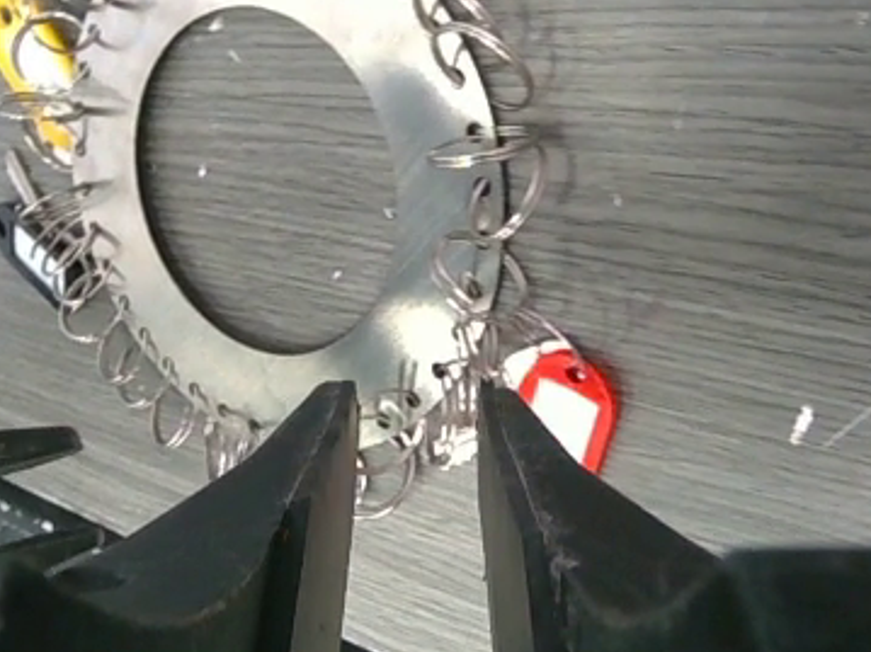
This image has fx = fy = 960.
Input: If you listed the objects in the order a Hebrew reader scans a line, which comes last, the red tag at column 564, row 389 or the yellow key at column 44, row 69?
Output: the yellow key
Input: Swinging the camera left or right: which one points it more away from the yellow key at column 44, row 69?
Output: right
Input: Taking image rows numbered from the bottom, is the row of the yellow key at column 44, row 69 minus the row of the red tag at column 564, row 389 positive or negative?
Output: positive
